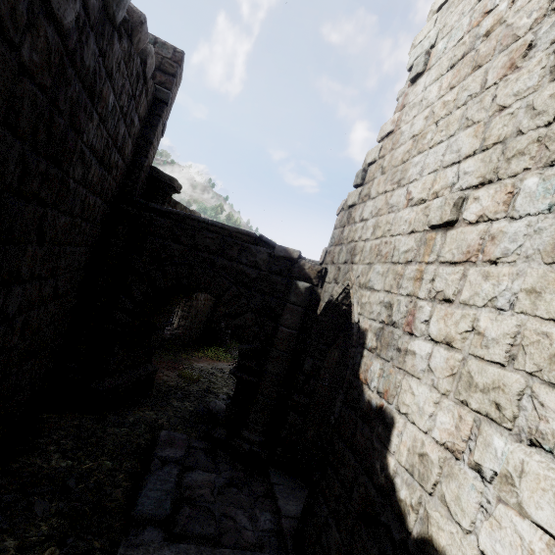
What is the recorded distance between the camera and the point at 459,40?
4.54 m

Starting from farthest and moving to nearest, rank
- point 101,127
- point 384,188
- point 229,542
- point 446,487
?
point 384,188, point 101,127, point 229,542, point 446,487

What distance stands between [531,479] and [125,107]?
22.7 feet

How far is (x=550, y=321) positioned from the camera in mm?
2129

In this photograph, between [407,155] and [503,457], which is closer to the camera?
[503,457]

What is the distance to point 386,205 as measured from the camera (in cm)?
509

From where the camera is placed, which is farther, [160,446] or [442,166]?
[160,446]

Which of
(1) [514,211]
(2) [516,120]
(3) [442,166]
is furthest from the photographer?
(3) [442,166]

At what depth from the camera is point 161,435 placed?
6.25 meters

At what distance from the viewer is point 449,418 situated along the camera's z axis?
2650 millimetres

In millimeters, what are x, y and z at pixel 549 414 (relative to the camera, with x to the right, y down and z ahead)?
(1735, 874, 1951)

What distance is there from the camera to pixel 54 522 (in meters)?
3.96

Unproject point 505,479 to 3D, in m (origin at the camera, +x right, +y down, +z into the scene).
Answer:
(1.51, 1.34, 2.01)

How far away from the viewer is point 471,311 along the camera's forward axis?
2801 millimetres

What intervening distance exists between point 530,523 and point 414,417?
1211 mm

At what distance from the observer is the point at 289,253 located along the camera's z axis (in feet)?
22.6

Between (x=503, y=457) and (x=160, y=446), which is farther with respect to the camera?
(x=160, y=446)

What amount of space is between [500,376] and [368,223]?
3656 mm

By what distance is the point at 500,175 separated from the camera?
118 inches

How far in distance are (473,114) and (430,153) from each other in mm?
677

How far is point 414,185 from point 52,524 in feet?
21.5

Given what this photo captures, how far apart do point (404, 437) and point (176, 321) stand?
48.0 feet

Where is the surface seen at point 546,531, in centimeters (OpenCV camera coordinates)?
(155, 147, 175)
